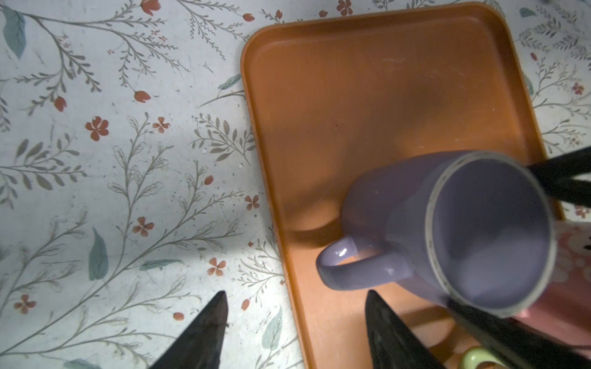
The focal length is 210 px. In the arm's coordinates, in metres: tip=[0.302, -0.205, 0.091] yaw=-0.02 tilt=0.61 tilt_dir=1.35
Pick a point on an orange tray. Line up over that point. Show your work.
Orange tray: at (370, 90)
Spot straight below the gripper: (282, 268)
Gap right in the image: about 0.081 m
Gap up in the image: about 0.144 m
Image right, in the arm's axes = (cos(yaw), sin(yaw)) = (cos(-0.02), sin(-0.02)) = (1.000, -0.020)
Image up, in the arm's axes = (-sin(yaw), cos(yaw)) = (0.020, 1.000)
Move = gap right * image right + gap up * image up = 0.081 * (1.000, -0.020) + 0.144 * (0.020, 1.000) = (0.084, 0.142) m
New position = tip + move = (0.302, -0.205) + (0.084, 0.142) = (0.386, -0.063) m
Distance to move = sqrt(0.084^2 + 0.142^2) = 0.165 m
Lined up before the move (within 0.02 m)? 0.165 >= 0.02, so no
